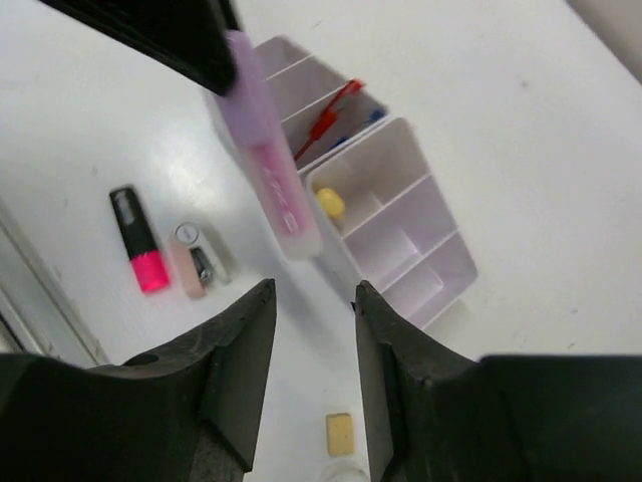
Q1. Say which is more distant from the camera: the spot at (81, 153) or the spot at (377, 154).
A. the spot at (81, 153)
B. the spot at (377, 154)
A1. A. the spot at (81, 153)

Q2. Where along the depth axis is the spot at (141, 71), counting from the camera?
A. 416 mm
B. 791 mm
C. 1502 mm
A2. A. 416 mm

Q3. How far back from the lens is the spot at (37, 233)?
A. 711 mm
B. 366 mm
A3. B. 366 mm

Q4. How far does the spot at (239, 408) lie from the point of view of this shot?
A. 90 mm
B. 41 mm
A4. A. 90 mm

Q5. Depth estimate for the spot at (46, 233), please.
A. 172 mm
B. 80 mm
C. 367 mm
A5. C. 367 mm

